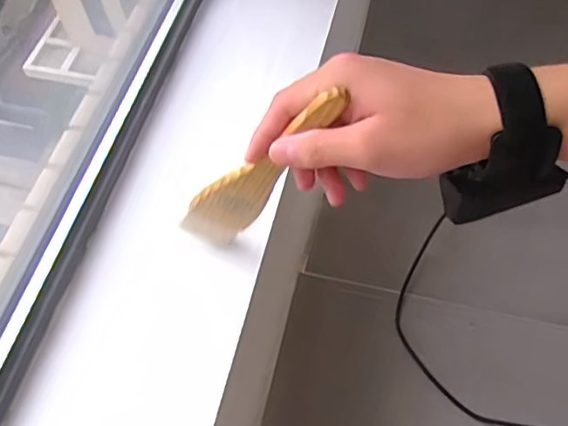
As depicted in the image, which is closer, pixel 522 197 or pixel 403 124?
pixel 403 124

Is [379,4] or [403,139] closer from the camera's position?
[403,139]

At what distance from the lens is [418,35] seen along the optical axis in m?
1.190

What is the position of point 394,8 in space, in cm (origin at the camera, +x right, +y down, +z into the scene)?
(23.4, -43.1, 114.2)

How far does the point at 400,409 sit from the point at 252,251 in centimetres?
32.6

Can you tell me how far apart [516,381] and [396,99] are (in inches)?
18.19

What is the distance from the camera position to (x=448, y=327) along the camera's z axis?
662mm

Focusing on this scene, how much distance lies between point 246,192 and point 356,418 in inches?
15.34

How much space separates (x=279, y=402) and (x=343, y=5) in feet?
2.753

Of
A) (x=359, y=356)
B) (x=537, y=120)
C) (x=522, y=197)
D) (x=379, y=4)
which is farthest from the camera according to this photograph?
(x=379, y=4)

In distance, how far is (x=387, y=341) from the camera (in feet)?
2.160

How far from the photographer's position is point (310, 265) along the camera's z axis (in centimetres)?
70.3

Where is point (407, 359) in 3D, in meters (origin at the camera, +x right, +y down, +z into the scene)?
(0.148, 0.175, 0.649)

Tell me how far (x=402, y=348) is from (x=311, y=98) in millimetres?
434

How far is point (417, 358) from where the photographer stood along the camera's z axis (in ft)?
2.116

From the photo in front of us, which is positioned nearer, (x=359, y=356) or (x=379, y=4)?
(x=359, y=356)

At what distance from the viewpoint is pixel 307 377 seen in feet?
2.187

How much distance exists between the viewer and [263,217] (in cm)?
43.3

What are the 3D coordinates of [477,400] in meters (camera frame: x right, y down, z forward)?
(0.220, 0.212, 0.615)

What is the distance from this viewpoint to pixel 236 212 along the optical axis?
15.80 inches

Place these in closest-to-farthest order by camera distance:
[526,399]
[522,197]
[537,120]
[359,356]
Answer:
[537,120]
[522,197]
[526,399]
[359,356]

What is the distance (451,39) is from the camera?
46.64 inches

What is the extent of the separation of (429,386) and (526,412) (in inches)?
4.12
